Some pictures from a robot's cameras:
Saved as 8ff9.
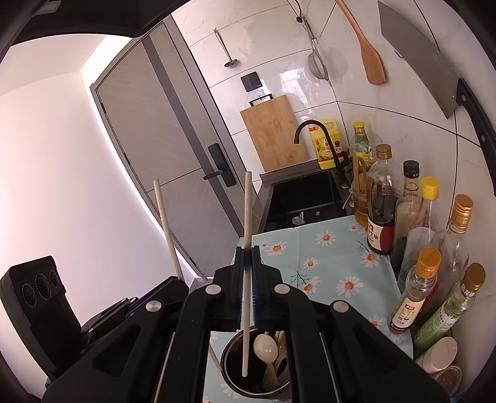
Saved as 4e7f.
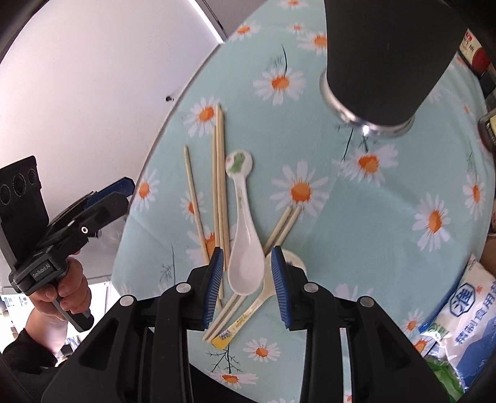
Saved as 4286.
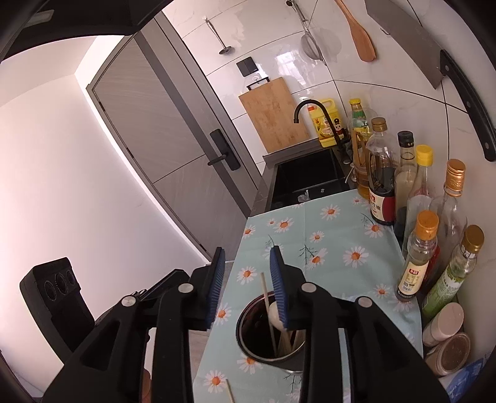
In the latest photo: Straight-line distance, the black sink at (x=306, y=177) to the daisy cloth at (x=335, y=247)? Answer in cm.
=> Around 63.1 centimetres, point to point.
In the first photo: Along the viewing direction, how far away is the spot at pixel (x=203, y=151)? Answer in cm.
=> 110.3 centimetres or so.
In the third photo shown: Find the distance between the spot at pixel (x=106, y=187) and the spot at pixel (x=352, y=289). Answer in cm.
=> 155.4 centimetres
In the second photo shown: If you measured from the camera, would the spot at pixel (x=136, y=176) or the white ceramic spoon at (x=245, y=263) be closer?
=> The white ceramic spoon at (x=245, y=263), it seems.
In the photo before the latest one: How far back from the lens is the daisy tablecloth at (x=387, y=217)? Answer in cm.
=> It's about 14.3 centimetres away.
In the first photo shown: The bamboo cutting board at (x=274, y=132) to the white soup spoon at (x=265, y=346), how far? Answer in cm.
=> About 91.3 centimetres, straight-line.
